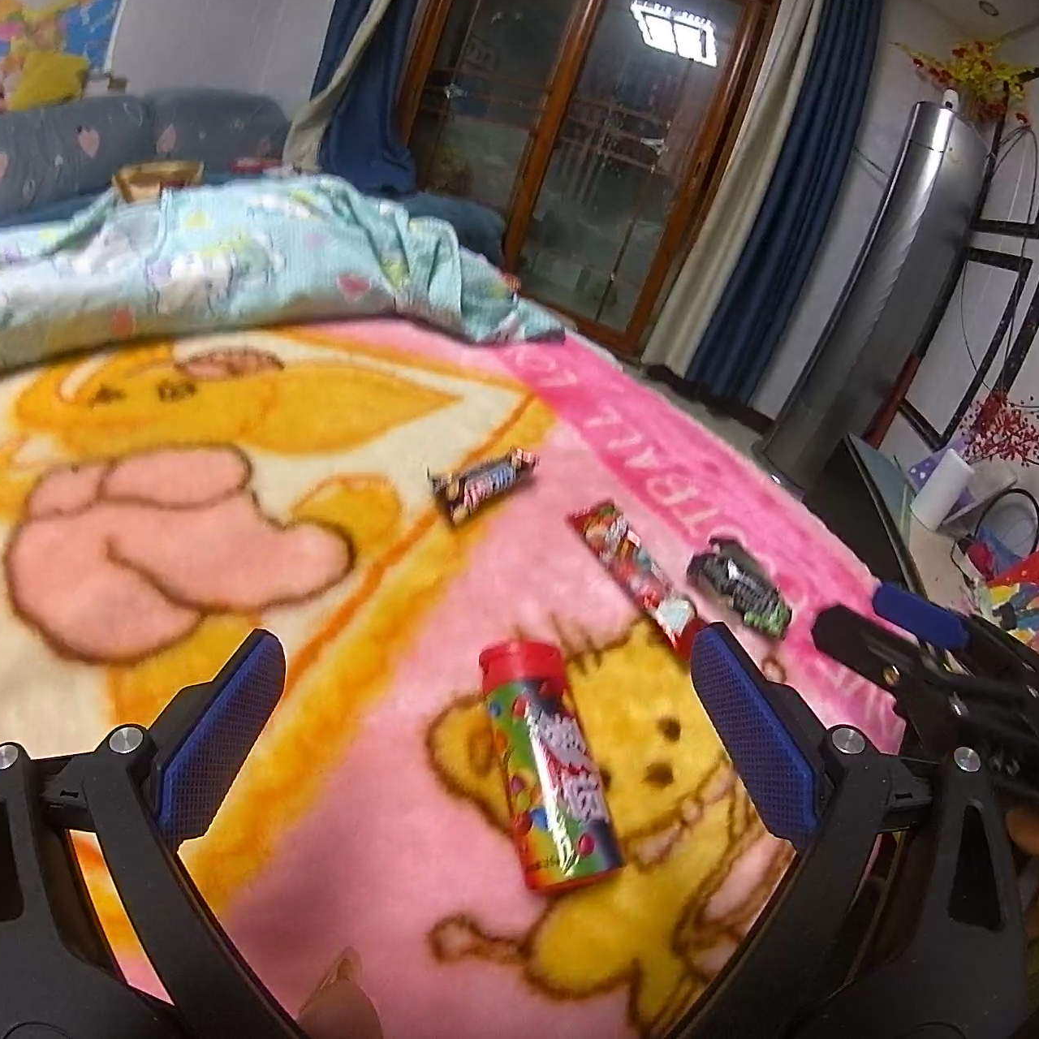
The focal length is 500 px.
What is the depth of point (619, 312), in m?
2.35
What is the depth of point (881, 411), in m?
1.53
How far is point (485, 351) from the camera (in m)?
0.45
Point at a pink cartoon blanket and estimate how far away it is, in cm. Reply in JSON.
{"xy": [56, 545], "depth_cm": 17.2}
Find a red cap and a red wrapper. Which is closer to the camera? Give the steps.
Red cap: at (515, 659), depth: about 17.4 cm
Red wrapper: at (605, 531), depth: about 26.8 cm
Compare the depths: 17.4 < 26.8
Closer: red cap
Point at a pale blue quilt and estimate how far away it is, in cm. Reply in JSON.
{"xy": [272, 249], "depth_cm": 38.0}
